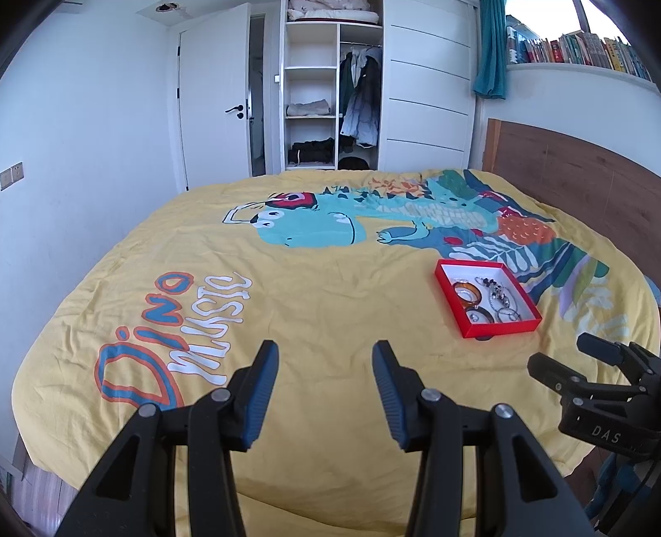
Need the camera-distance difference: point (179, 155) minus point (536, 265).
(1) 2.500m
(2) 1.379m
(2)
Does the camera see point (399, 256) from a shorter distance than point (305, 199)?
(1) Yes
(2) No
(1)
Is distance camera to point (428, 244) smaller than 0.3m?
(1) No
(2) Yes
(1)
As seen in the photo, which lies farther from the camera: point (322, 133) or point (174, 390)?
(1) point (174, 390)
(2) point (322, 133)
(2)
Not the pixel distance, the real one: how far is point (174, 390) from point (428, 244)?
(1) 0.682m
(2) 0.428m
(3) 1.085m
(1)
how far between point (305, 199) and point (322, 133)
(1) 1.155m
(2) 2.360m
(1)
